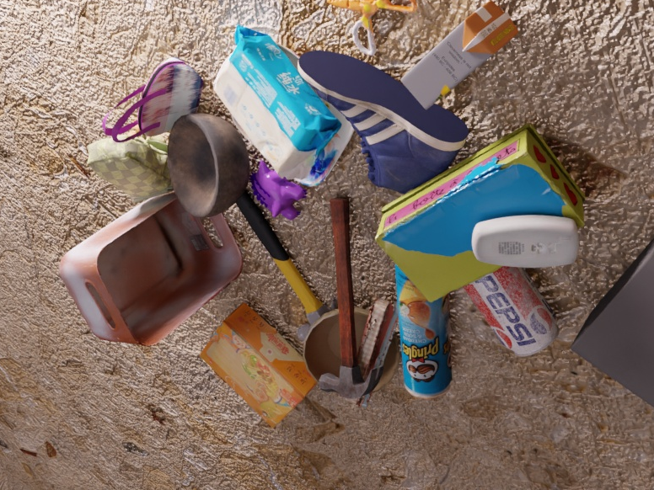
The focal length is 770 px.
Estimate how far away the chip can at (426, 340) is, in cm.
111.3
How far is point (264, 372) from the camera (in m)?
1.37
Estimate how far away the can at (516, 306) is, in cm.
100.3
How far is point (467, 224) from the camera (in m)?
0.89
